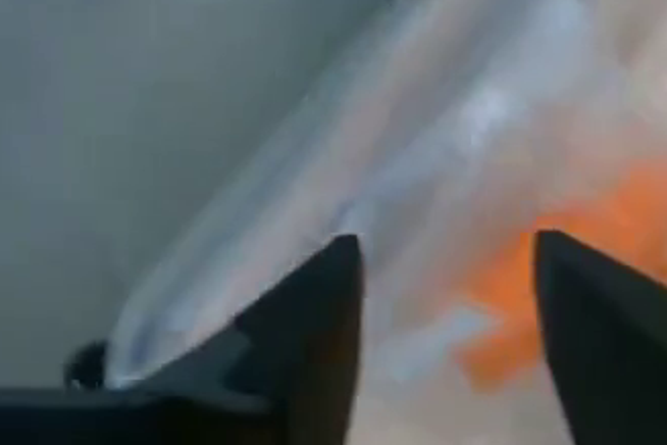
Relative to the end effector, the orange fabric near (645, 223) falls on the right.
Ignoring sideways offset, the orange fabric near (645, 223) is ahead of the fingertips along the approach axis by 168mm.
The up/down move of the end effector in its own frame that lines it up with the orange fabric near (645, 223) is 75mm down.
